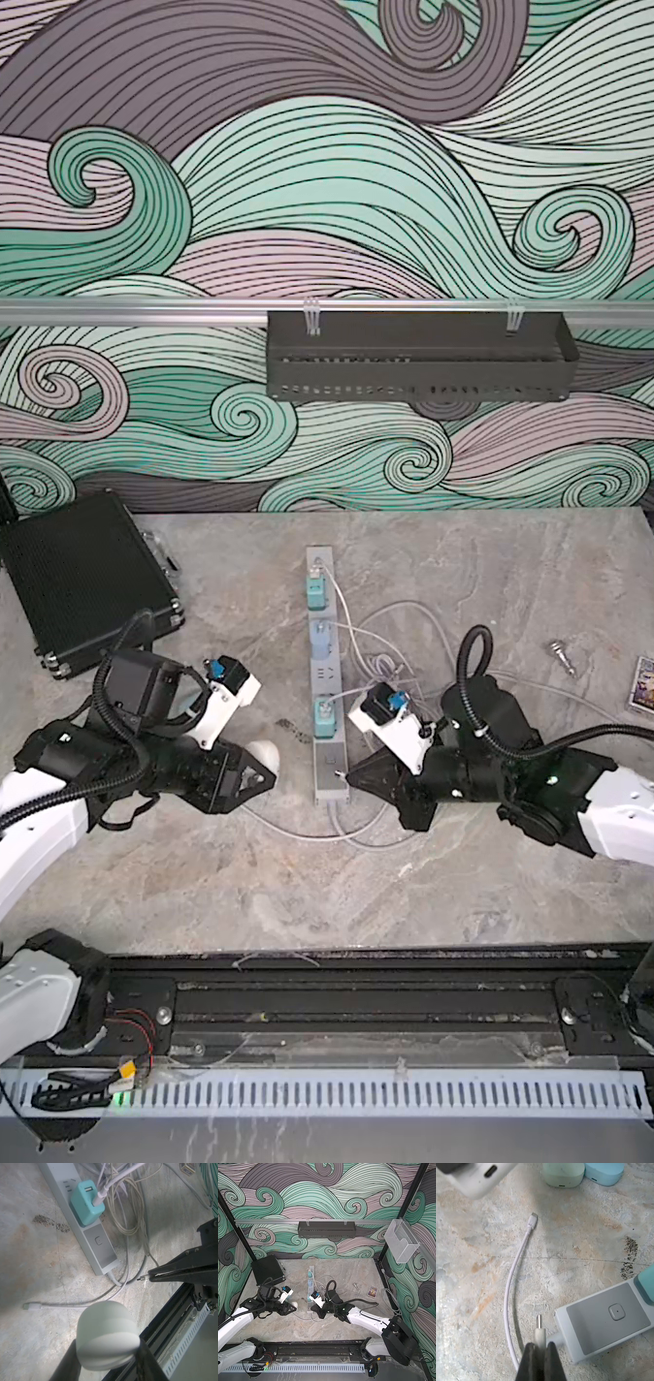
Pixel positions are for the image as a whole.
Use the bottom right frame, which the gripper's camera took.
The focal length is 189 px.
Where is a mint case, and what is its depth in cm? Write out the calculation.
Pixel: (563, 1171)
Endpoints: (542, 1167), (583, 1175)
Apparent span = sqrt((583 - 542)^2 + (1175 - 1167)^2) = 42 px
Real span ≈ 5.8 cm
Distance = focal length * real span / apparent span = 189 * 5.8 / 42 = 26.1 cm
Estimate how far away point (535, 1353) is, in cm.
8.7
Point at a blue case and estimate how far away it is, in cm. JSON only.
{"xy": [604, 1167], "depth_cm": 26.6}
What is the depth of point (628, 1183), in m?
0.28
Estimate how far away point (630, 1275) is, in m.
0.22
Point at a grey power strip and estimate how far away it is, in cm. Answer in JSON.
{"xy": [598, 1320], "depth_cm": 16.8}
